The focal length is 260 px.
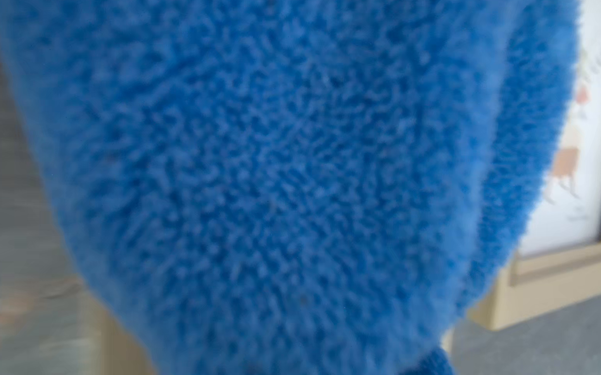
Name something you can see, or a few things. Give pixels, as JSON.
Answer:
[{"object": "plush blue cloth", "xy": [265, 152]}]

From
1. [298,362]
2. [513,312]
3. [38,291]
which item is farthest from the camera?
[513,312]

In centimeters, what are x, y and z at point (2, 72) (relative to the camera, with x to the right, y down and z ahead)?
(-9.1, -3.3, 6.9)

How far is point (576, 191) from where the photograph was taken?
171 mm

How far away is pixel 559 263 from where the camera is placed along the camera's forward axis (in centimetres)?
16.2

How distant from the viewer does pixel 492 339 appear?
175 mm

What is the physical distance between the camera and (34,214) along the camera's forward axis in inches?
3.05

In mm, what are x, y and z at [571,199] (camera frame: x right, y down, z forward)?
(158, 6, 170)

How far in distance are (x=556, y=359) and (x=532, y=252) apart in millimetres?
116

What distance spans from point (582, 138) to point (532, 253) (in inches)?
2.78

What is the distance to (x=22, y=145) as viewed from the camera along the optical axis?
0.074m

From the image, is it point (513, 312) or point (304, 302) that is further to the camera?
point (513, 312)

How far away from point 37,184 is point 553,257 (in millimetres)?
245

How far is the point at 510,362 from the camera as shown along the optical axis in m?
0.187

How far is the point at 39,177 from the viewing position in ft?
0.252

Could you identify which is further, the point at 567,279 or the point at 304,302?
the point at 567,279

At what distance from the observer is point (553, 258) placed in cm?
16.1

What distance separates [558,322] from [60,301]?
290 mm
